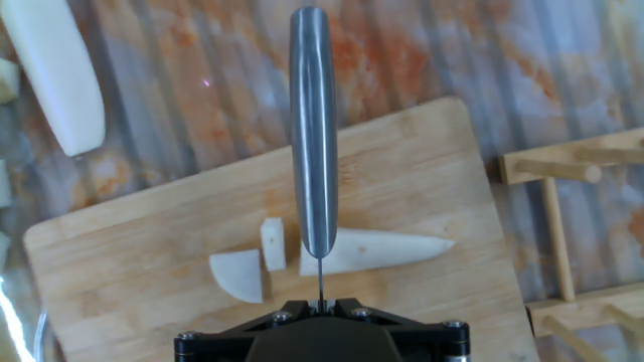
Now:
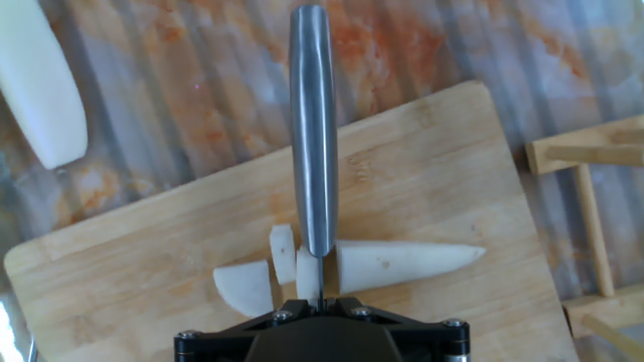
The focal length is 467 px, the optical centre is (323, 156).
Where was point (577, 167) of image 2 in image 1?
[544, 180]
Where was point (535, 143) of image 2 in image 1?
[506, 156]
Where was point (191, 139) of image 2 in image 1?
[197, 136]
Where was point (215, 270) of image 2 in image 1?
[211, 256]
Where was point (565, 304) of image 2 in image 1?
[528, 305]
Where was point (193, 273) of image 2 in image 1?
[192, 256]
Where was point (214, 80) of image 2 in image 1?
[221, 84]
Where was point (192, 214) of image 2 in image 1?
[194, 203]
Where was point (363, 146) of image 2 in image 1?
[351, 150]
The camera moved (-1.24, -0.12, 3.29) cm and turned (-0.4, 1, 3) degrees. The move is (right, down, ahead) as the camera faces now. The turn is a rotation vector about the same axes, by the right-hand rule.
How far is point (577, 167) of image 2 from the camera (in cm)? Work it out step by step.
In image 1: (544, 180)
Lens distortion: small
Corrected for the turn = (544, 180) rotated by (0.4, -1, -3) degrees = (535, 165)
Disparity in x = 535 - 577 = -42 px
Pixels from centre = 535 - 323 = 212 px
Depth = (focal length × move right - pixels from centre × move ahead) / disparity = (467 × (-1.24) - 212 × 3.29) / (-42) = (-579.08 - 697.48) / (-42) = -1276.56 / (-42) = 30.4 cm
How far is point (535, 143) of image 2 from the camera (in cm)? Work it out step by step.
In image 1: (506, 156)
Lens distortion: small
Corrected for the turn = (506, 156) rotated by (0.4, -1, -3) degrees = (496, 143)
Disparity in x = 496 - 535 = -39 px
Pixels from centre = 496 - 323 = 173 px
Depth = (focal length × move right - pixels from centre × move ahead) / disparity = (467 × (-1.24) - 173 × 3.29) / (-39) = (-579.08 - 569.17) / (-39) = -1148.25 / (-39) = 29.4 cm
